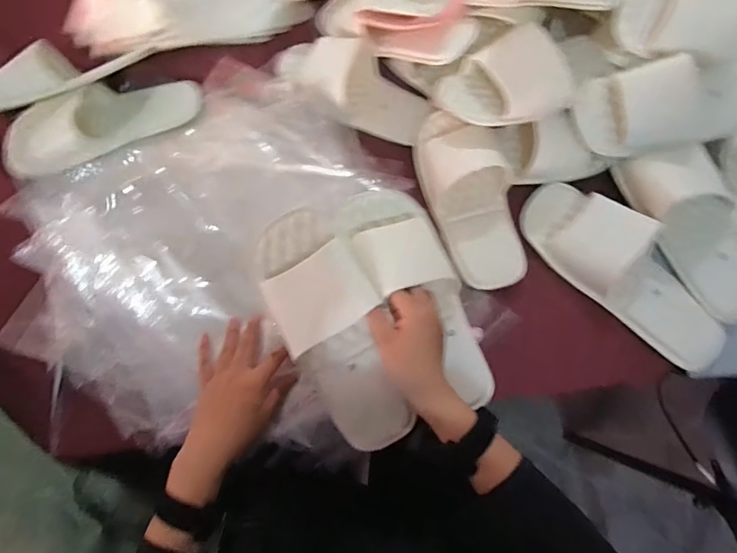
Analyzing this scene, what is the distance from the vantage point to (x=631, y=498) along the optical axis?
39.07 inches

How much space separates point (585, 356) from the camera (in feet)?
1.730

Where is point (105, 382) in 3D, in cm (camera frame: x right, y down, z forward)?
(-29.6, 11.9, 50.6)

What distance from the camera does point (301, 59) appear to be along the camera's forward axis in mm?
635

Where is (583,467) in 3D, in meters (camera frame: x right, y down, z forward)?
(0.496, 0.440, 1.038)

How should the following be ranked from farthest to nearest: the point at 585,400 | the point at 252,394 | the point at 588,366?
the point at 585,400
the point at 588,366
the point at 252,394

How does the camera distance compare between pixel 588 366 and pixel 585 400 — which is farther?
pixel 585 400

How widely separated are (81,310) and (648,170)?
0.690 metres

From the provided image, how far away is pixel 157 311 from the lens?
0.512 meters

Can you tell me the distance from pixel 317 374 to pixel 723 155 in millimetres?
565

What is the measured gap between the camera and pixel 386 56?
0.637m

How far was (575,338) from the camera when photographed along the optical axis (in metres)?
0.531

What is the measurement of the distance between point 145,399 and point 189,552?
168mm

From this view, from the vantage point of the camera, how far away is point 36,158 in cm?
59.6

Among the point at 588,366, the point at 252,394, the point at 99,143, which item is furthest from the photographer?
the point at 99,143

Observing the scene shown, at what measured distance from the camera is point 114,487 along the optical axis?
1.759 ft

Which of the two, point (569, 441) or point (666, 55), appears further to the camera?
point (569, 441)

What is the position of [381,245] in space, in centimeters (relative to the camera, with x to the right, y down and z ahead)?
(1.5, -3.4, 49.5)

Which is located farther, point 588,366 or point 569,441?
point 569,441

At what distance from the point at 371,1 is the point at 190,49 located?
287mm

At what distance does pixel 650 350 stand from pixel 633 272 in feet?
0.301

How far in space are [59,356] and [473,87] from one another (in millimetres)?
590

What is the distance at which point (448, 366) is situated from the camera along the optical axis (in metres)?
0.512
